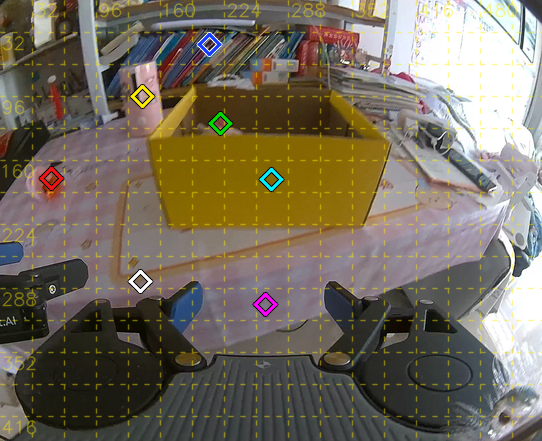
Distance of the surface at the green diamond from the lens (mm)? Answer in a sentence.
I'd estimate 315 millimetres.
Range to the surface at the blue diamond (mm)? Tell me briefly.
604 millimetres or so.
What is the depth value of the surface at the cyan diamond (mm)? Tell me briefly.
Estimated at 244 millimetres.
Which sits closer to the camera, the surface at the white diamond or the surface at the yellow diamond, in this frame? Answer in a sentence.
That's the surface at the white diamond.
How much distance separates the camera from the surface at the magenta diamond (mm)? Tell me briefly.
Approximately 281 millimetres.
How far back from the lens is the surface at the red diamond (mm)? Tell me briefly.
314 millimetres, roughly.
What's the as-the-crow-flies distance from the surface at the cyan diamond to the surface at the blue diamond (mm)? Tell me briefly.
Estimated: 631 millimetres.
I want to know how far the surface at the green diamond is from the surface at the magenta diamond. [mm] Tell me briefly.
Looks like 235 millimetres.
